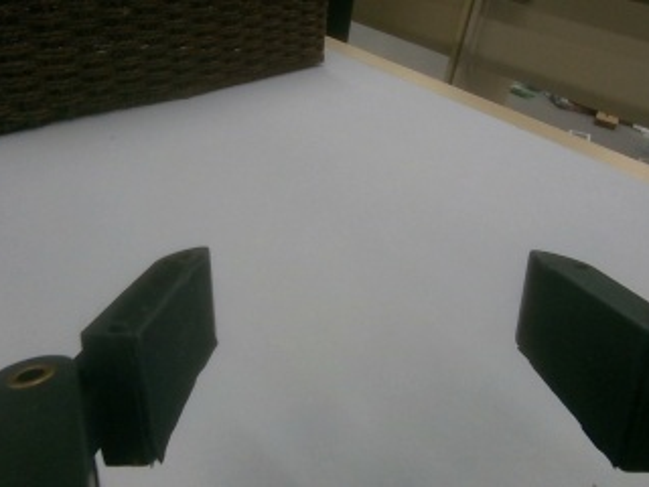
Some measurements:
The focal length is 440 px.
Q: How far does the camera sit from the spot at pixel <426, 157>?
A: ~14.7 inches
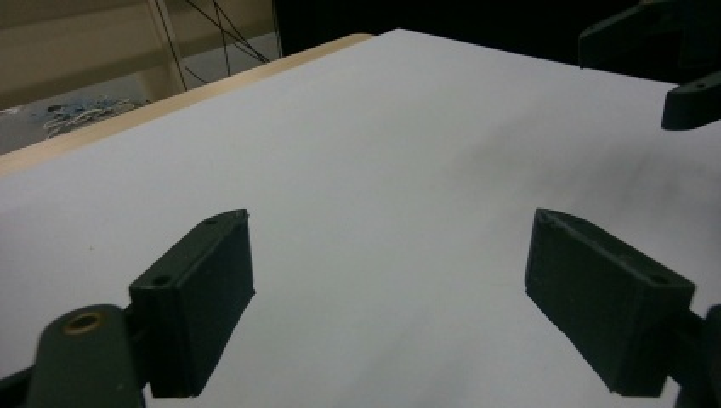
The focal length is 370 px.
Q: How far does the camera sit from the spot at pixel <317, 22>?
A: ~52.4 inches
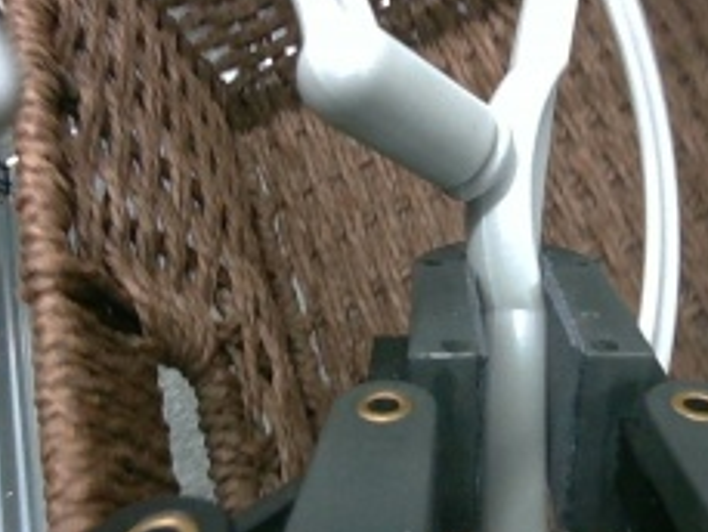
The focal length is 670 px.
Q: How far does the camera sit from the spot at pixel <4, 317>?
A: ~42.9 inches
